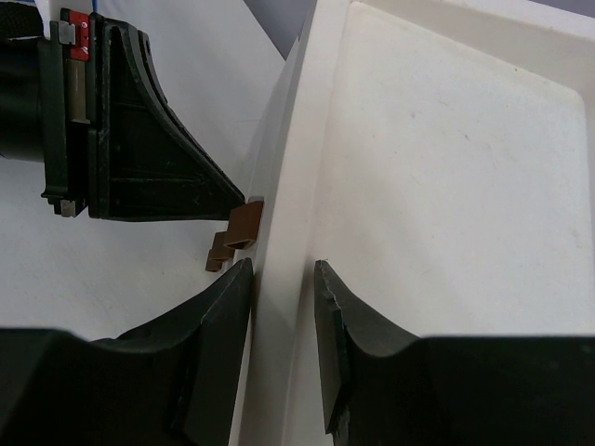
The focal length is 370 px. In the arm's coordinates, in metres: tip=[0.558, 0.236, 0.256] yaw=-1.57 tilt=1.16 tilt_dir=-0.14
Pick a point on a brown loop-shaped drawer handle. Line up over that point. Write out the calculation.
Brown loop-shaped drawer handle: pixel (244, 221)
Where the gripper would land: (282, 268)
Error right in the image: about -0.012 m
Error up in the image: about 0.026 m
Image right, in the arm's axes = (cos(yaw), sin(yaw)) = (cos(-1.57), sin(-1.57)) = (0.001, -1.000)
Image up, in the arm's axes = (-sin(yaw), cos(yaw)) = (1.000, 0.001)
Move = error right * image right + error up * image up = -0.012 * (0.001, -1.000) + 0.026 * (1.000, 0.001) = (0.026, 0.012) m
Target = tip + move = (0.558, 0.236) + (0.026, 0.012) = (0.584, 0.248) m
Distance to move = sqrt(0.026^2 + 0.012^2) = 0.029 m
Lined up before the move (within 0.02 m)? 0.029 >= 0.02, so no
